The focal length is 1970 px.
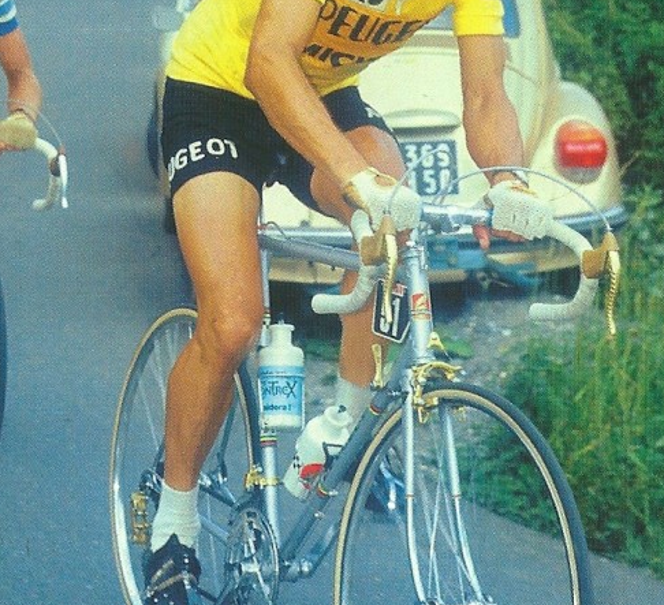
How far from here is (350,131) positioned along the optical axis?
5.11 meters

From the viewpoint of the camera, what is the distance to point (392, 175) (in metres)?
4.98

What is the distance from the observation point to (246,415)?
16.3 feet

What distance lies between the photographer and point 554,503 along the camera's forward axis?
3761mm

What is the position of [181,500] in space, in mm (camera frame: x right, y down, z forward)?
(-384, 505, 5010)

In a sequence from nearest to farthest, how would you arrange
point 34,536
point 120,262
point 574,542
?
point 574,542 → point 34,536 → point 120,262

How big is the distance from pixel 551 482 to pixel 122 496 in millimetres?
2038

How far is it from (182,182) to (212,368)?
0.46 m

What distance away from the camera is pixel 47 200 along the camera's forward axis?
6.44 meters

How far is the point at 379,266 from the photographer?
4.12 metres

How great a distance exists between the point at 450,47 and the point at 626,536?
390 centimetres

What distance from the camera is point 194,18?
5.01 m

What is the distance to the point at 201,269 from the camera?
467 cm

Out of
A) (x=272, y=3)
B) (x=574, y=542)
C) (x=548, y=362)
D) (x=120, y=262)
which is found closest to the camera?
(x=574, y=542)

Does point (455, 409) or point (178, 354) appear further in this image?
point (178, 354)

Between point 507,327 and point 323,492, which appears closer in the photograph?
point 323,492

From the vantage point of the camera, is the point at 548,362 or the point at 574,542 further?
the point at 548,362

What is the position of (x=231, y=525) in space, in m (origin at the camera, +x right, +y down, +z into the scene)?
(-0.25, 0.55, 4.91)

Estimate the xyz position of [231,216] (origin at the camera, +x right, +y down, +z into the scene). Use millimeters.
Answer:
(-238, -204, 4680)

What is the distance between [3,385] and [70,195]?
7833mm

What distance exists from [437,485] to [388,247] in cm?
51

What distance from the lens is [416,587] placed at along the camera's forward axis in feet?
13.5

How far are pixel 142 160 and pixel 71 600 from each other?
1063 centimetres
